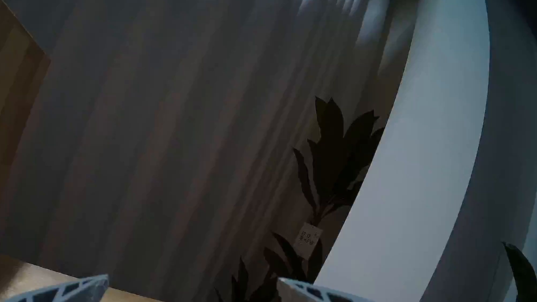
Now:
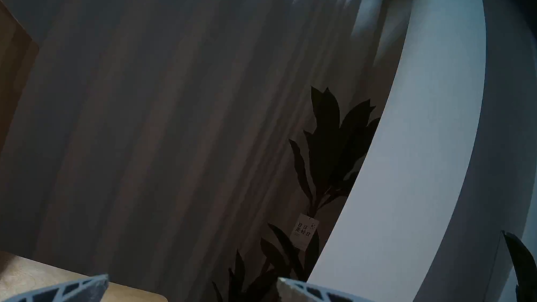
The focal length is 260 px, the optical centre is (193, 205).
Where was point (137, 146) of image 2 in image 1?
[143, 154]
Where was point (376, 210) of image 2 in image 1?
[378, 221]
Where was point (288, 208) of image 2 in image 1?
[292, 217]
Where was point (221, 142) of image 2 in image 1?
[225, 151]
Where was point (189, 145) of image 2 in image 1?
[194, 154]
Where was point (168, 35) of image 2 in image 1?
[175, 46]
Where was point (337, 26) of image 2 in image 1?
[341, 36]
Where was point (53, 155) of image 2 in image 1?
[61, 162]
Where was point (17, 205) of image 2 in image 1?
[24, 211]
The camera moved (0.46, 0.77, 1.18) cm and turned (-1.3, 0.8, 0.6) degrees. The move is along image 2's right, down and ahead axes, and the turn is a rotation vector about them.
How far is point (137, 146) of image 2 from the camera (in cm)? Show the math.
In image 1: (143, 154)
Lens distortion: small
Without the rotation = (143, 154) rotated by (1.3, -0.8, -0.6) degrees = (138, 148)
Parallax in y = 148 - 146 = 2 px, too small to triangulate
Estimated depth: about 103.3 cm
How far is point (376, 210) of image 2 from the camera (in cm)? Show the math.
In image 1: (378, 221)
Lens distortion: too large to triangulate
Estimated depth: about 46.0 cm
